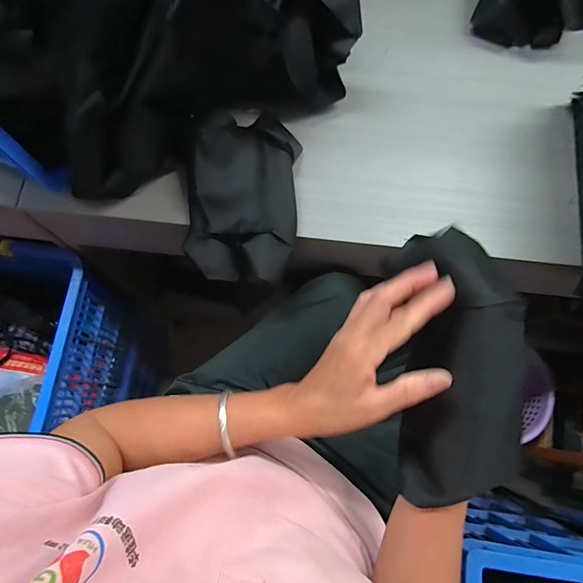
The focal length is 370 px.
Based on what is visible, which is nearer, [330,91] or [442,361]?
[442,361]

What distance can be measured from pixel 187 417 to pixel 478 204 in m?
0.472

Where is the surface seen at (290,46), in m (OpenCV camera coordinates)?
(-0.003, -0.302, 0.481)

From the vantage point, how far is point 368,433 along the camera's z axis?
505 mm

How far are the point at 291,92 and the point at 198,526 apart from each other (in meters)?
0.538

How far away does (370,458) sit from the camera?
49.4 centimetres

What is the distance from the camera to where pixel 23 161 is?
17.19 inches

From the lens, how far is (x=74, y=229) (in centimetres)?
58.4

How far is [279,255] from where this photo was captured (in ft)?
1.577

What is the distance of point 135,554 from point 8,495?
88 mm

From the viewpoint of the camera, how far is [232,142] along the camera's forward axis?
0.488m

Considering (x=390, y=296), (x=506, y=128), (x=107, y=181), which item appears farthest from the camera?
(x=506, y=128)

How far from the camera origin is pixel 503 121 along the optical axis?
579 millimetres

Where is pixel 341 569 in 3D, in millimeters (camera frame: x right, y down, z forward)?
(40, 227, 287)

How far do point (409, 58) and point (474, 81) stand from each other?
103 mm

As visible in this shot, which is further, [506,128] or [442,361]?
[506,128]

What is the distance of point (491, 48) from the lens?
2.019 ft

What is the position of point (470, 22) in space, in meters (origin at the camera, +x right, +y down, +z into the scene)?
(0.274, -0.413, 0.616)

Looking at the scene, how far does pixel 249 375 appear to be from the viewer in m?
0.500

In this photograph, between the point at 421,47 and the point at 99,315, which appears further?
the point at 99,315

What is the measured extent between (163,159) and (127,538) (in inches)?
17.57

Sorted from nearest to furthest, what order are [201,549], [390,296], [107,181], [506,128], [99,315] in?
1. [201,549]
2. [390,296]
3. [107,181]
4. [506,128]
5. [99,315]

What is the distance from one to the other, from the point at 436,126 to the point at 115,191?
46.8 centimetres
